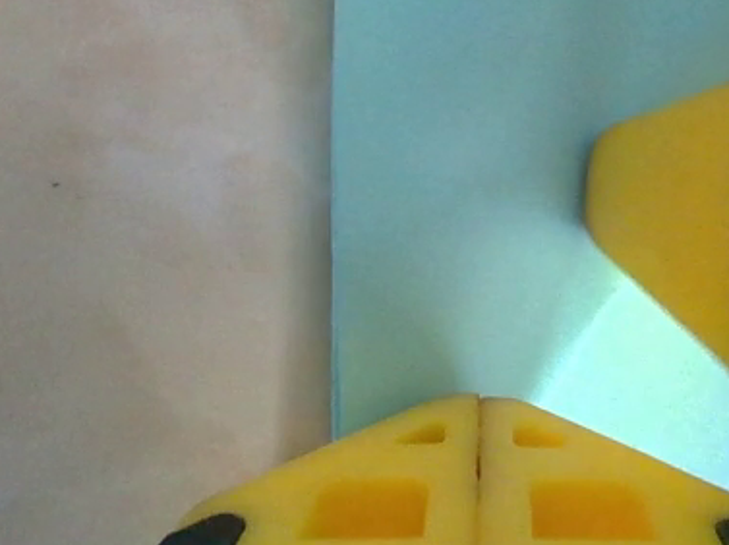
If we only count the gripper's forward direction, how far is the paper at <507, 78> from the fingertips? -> Looks like 2.1 cm.
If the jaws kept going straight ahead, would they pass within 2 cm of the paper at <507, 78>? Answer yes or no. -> no
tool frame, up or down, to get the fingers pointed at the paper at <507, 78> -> The gripper should go up.
